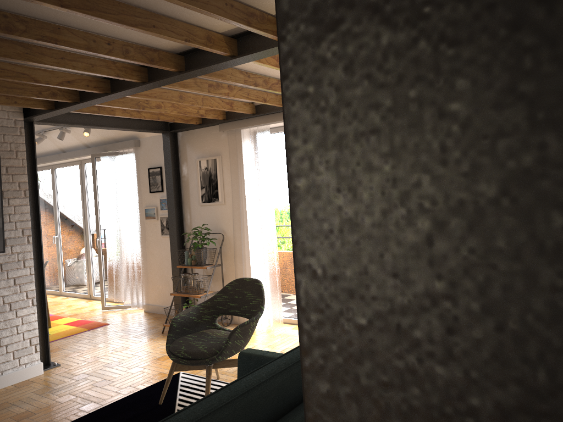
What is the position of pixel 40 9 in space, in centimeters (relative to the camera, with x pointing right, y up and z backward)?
(-119, 90, -241)

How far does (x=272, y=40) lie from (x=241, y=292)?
2.02m

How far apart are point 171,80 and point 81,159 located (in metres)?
4.92

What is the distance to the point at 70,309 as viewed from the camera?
7.22 meters

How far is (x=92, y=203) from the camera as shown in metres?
7.77

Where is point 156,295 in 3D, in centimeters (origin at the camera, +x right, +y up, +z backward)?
(-168, -142, -656)

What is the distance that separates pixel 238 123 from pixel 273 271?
1685 millimetres

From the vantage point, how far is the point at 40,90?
12.5ft

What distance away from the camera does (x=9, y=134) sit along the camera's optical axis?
14.3 feet

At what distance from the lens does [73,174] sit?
805 cm

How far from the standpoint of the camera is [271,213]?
17.6 ft

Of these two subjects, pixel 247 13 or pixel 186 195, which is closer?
pixel 247 13

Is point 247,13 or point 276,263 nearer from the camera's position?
point 247,13

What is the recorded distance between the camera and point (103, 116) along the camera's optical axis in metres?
5.35

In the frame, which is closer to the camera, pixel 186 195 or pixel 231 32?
pixel 231 32

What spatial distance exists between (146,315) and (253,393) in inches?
196

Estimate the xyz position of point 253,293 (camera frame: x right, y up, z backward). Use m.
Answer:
(-0.22, -0.81, -3.84)

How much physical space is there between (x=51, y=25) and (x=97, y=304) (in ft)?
18.9

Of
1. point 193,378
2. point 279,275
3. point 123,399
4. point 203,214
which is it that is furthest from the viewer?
point 203,214

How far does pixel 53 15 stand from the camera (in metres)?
2.50

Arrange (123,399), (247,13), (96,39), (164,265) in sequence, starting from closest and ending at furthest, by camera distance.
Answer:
(247,13), (96,39), (123,399), (164,265)

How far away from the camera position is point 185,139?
20.1 feet

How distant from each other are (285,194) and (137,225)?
2378 millimetres
